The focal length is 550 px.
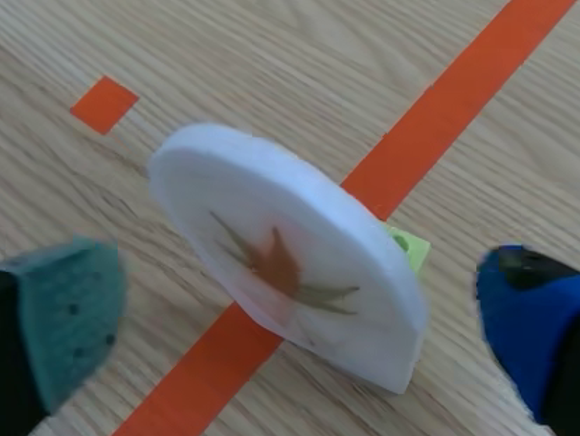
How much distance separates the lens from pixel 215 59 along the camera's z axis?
0.701 feet

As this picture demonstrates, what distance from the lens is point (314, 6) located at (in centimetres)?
21.8

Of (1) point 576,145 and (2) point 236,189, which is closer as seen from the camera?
(2) point 236,189

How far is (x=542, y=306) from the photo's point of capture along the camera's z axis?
0.293ft

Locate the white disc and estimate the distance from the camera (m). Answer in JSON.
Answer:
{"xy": [293, 257], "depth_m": 0.104}

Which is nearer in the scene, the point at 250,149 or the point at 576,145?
the point at 250,149

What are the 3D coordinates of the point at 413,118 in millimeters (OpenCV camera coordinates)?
(43, -34, 188)

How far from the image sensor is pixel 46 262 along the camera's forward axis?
107mm

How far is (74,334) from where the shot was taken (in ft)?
0.375

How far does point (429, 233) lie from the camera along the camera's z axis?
0.169 metres

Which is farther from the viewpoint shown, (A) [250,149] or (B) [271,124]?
(B) [271,124]

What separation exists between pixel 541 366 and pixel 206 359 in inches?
3.98

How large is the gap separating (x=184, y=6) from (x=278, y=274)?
0.154 m

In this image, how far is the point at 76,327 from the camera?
11.5 cm

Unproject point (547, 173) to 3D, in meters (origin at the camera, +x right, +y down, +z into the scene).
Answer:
(0.083, -0.015, 0.171)

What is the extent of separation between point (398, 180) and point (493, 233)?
0.035 meters

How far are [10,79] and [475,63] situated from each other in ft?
0.580

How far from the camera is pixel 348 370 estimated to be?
0.500 feet
